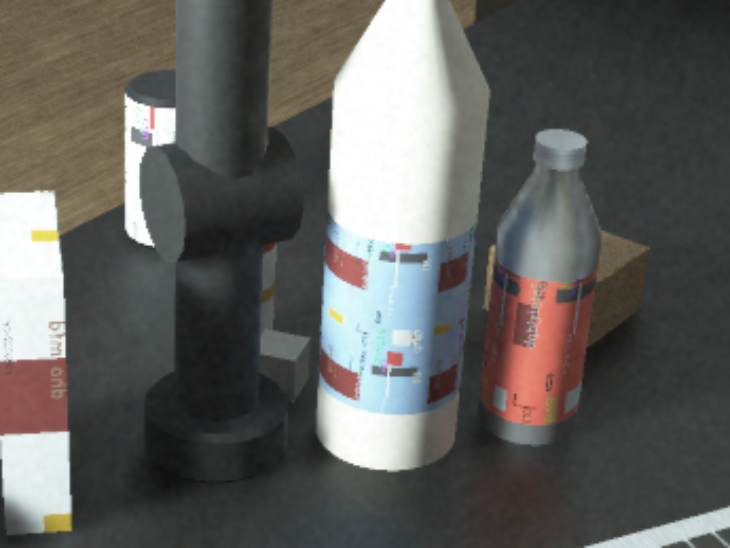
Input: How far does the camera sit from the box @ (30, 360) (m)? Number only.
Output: 0.889
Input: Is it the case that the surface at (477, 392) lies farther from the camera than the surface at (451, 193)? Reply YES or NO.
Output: YES
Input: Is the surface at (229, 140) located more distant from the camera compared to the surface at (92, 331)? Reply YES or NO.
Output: NO
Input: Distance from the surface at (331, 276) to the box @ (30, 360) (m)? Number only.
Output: 0.191
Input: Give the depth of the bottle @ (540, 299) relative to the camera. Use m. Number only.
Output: 1.006
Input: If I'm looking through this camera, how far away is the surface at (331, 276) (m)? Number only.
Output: 0.986
